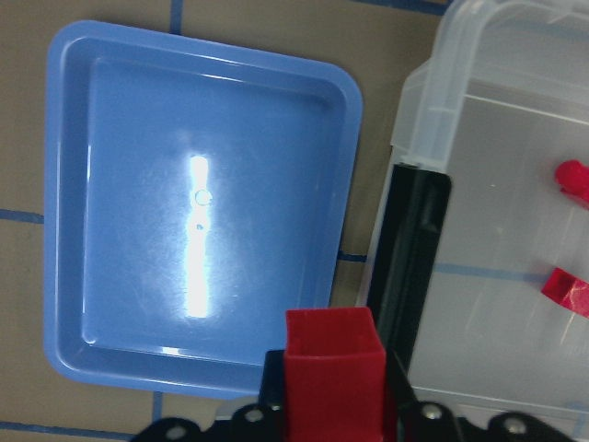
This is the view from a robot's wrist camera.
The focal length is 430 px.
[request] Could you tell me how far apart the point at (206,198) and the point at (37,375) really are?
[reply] 10.4 inches.
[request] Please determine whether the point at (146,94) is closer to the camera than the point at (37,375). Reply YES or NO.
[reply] YES.
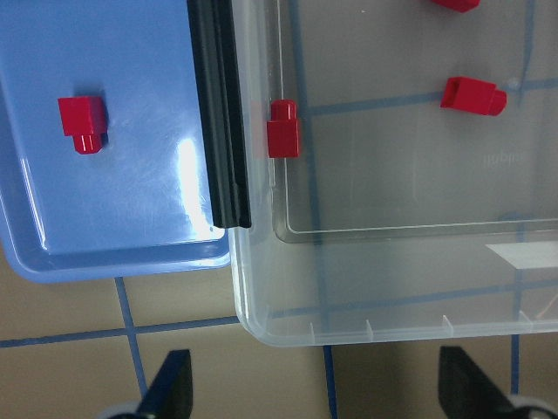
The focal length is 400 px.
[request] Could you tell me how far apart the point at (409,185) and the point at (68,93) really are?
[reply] 15.1 inches.
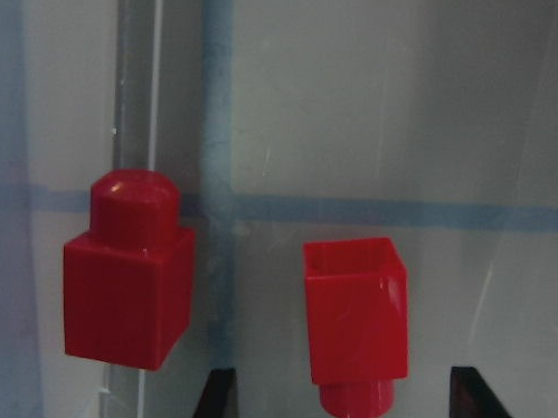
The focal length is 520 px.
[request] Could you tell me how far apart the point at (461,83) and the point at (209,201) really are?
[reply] 3.8 inches.
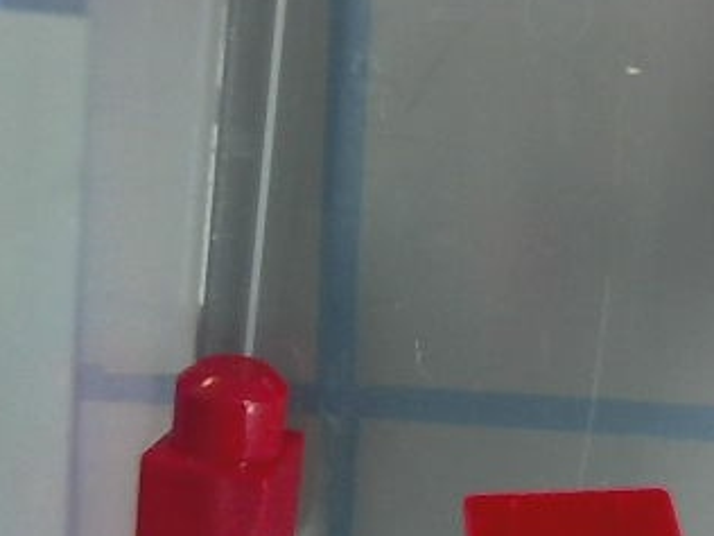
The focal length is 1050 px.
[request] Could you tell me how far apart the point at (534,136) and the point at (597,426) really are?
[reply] 3.1 inches.
